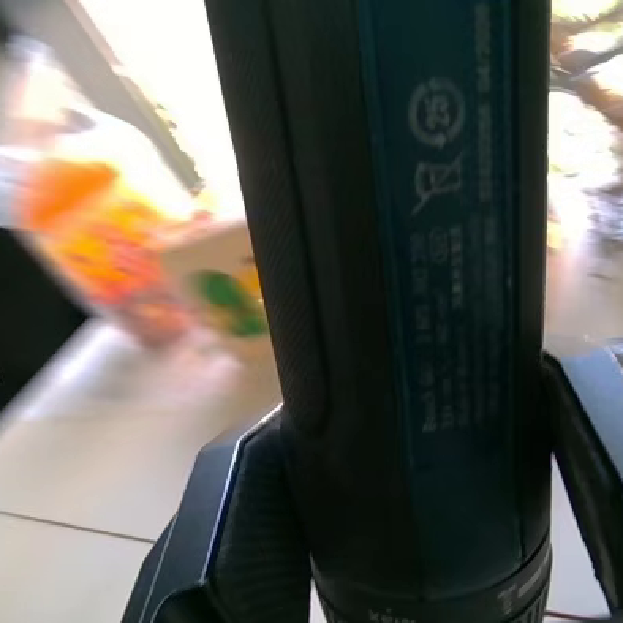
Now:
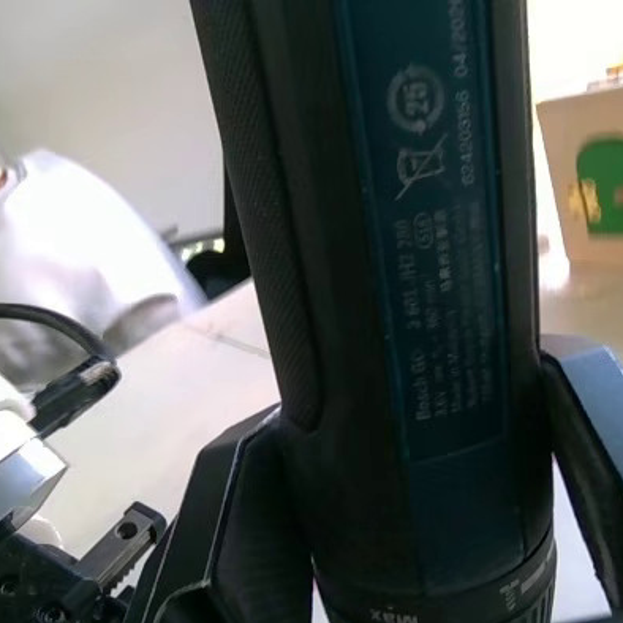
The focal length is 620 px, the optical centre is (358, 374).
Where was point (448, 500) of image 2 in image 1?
on the gripper
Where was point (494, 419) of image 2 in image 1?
on the gripper
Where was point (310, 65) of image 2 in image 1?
on the gripper
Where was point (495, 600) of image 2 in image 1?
on the gripper
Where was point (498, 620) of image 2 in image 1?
on the gripper
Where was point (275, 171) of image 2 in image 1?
on the gripper
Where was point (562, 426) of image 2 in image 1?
on the gripper
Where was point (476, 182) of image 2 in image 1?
on the gripper
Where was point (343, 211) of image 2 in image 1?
on the gripper
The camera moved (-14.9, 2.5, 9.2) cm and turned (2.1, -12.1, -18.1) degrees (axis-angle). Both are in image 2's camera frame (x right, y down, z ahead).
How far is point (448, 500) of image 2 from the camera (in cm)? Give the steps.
Same point in image 1: it moves with the camera, so can't triangulate
Estimated depth: about 7.2 cm
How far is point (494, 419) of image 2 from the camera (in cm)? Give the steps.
Same point in image 1: it moves with the camera, so can't triangulate
Estimated depth: about 7.0 cm
